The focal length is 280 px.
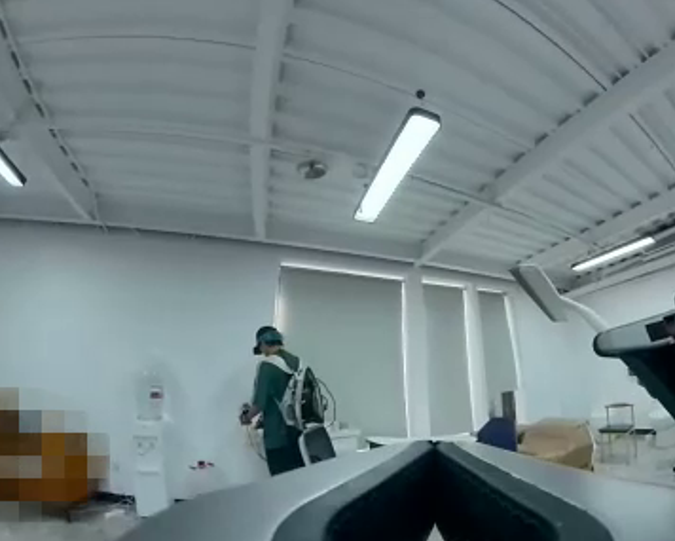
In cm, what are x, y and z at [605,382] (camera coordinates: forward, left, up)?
(310.8, -432.2, -187.2)

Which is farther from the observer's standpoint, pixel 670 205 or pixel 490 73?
pixel 670 205

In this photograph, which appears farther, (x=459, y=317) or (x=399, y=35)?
(x=459, y=317)

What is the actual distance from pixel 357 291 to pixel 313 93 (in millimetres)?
2361

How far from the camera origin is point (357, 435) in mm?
2420

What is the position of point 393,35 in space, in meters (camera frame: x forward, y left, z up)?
(1.325, -0.200, 1.268)

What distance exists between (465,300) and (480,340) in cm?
65.5

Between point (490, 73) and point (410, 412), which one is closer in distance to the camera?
point (490, 73)

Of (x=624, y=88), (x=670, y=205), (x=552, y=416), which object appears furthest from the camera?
(x=552, y=416)

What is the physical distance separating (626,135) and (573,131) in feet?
1.942

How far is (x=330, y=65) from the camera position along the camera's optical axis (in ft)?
5.114

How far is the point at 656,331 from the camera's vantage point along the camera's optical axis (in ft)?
0.523

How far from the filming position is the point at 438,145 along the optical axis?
6.691 ft

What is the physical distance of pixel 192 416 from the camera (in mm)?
2690

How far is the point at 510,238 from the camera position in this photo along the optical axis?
320.9 centimetres

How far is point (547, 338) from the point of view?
3973mm

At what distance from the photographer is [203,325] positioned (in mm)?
3048

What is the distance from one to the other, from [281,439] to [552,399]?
4.367 metres

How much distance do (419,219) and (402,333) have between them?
1487mm

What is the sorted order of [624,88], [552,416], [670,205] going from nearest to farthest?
[624,88]
[670,205]
[552,416]

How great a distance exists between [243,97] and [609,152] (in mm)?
2821

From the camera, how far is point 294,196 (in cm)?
288.6

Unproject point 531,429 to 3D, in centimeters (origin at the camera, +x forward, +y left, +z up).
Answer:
(226.0, -195.4, -172.4)
